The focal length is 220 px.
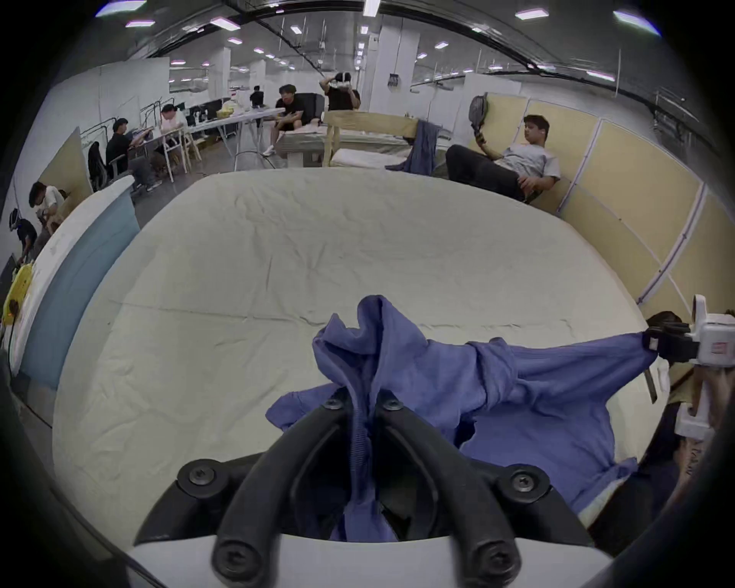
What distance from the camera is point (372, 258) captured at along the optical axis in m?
0.40

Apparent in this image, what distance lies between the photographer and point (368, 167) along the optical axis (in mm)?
943

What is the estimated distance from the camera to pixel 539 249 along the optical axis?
1.814ft

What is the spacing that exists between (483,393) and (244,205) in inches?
24.72

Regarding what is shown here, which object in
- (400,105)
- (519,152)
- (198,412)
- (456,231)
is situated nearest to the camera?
(198,412)

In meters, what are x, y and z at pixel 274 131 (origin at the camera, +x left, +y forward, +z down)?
(1.311, 2.321, -2.300)

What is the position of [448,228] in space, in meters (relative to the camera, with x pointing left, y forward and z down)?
(-0.208, 0.519, -0.171)

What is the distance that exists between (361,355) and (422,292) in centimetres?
25.4

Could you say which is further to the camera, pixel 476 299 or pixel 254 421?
pixel 476 299

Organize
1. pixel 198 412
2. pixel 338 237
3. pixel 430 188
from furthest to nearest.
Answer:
pixel 430 188 > pixel 338 237 > pixel 198 412

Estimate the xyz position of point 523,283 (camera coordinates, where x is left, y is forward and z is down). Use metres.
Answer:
(-0.358, 0.419, -0.028)

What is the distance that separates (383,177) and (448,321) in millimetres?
607

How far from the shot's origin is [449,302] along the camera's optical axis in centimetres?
35.0

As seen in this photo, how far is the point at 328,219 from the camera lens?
47.2cm

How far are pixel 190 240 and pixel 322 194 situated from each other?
1.213 ft

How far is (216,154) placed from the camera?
9.398 ft

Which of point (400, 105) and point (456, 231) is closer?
point (456, 231)

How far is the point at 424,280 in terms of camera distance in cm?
37.6

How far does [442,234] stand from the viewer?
0.49 metres

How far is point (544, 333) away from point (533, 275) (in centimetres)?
18.6

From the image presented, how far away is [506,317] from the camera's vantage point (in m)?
0.34

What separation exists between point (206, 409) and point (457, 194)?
2.974ft
